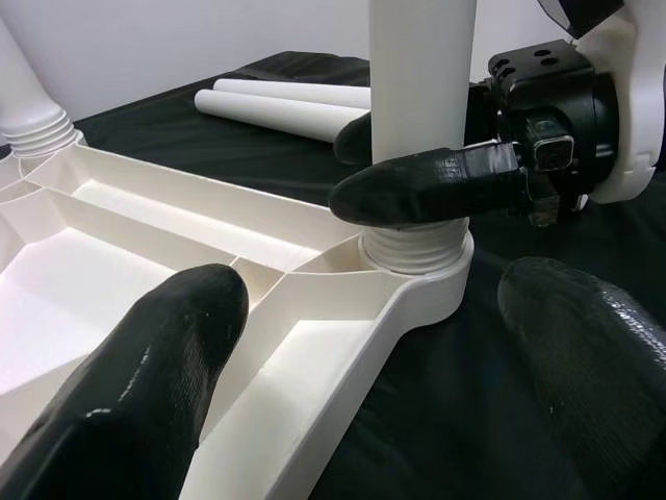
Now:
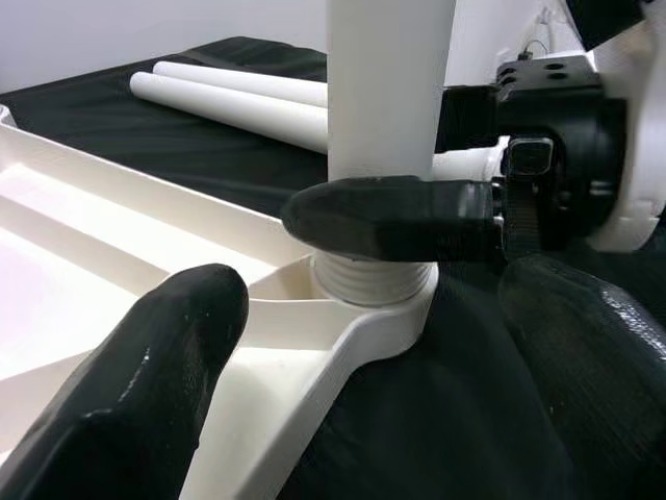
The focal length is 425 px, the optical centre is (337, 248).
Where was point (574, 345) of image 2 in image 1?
on the gripper
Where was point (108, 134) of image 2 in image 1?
[178, 147]
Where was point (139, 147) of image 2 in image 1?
[206, 156]
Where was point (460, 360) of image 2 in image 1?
[501, 326]
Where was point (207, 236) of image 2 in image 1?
[269, 227]
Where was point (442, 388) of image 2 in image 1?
[484, 349]
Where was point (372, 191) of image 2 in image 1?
[411, 168]
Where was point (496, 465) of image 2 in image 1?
[535, 413]
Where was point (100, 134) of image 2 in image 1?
[171, 147]
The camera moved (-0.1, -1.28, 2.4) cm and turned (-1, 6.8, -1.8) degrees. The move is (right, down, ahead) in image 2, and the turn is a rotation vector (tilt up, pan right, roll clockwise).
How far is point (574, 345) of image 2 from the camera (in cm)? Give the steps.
Same point in image 1: it moves with the camera, so can't triangulate
Depth by eye ≈ 7.0 cm
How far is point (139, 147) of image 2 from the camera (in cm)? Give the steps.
Same point in image 1: (206, 156)
Lens distortion: small
Corrected for the turn = (206, 156) rotated by (1, -6.8, 1.8) degrees = (151, 139)
Disparity in x = 151 − 139 = 12 px
Pixels from centre = 151 − 337 = -186 px
Depth = (focal length × move right − pixels from centre × move ahead) / disparity = (425 × (-0.1) − (-186) × 2.4) / 12 = (-42.5 − (-446.4)) / 12 = 403.9 / 12 = 33.7 cm
